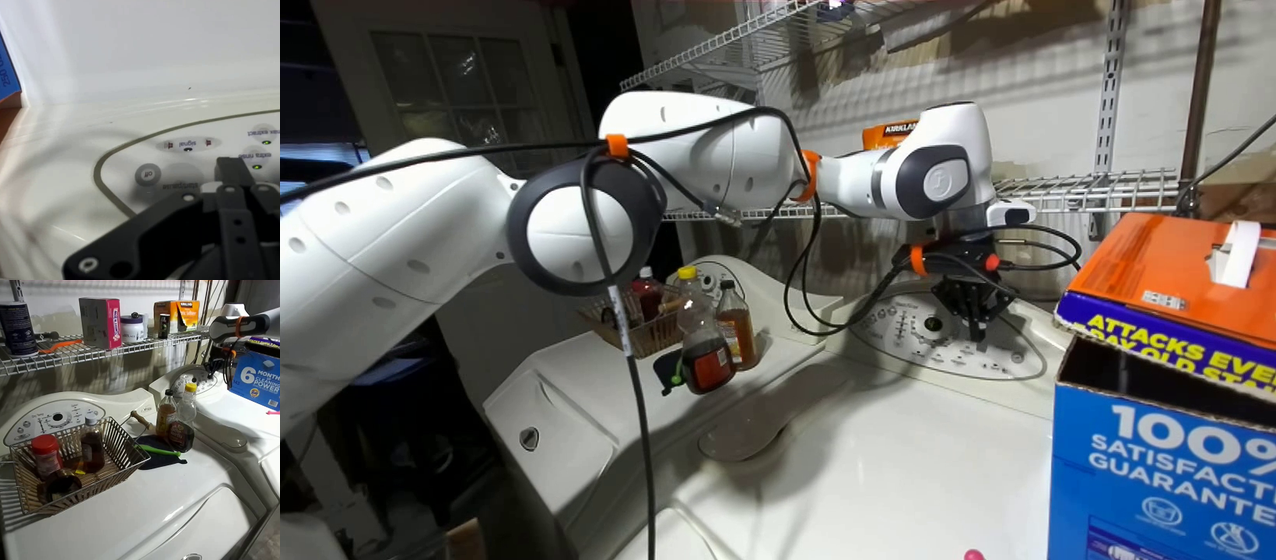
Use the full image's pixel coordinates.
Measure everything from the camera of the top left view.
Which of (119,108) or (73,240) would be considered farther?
(119,108)

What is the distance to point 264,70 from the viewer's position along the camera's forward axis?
0.232 meters

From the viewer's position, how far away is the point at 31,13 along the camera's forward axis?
0.801ft

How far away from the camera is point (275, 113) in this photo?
21.9cm

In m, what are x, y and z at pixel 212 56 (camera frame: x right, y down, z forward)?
(0.058, -0.067, 0.234)

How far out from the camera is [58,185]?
0.218 m

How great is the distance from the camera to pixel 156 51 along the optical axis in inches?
9.46

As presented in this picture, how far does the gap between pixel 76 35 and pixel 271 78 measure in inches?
6.35

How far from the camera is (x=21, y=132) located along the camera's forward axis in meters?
0.260

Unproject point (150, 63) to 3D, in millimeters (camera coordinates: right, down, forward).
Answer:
(9, -63, 246)

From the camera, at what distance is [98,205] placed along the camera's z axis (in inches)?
7.97

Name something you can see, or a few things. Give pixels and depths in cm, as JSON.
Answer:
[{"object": "button", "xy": [184, 172], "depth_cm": 20.3}]

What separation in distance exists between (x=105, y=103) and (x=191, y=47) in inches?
3.46

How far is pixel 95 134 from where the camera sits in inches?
9.55

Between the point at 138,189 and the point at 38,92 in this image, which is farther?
the point at 38,92

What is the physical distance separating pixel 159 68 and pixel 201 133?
6.7 centimetres

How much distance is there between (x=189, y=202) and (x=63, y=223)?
0.383ft
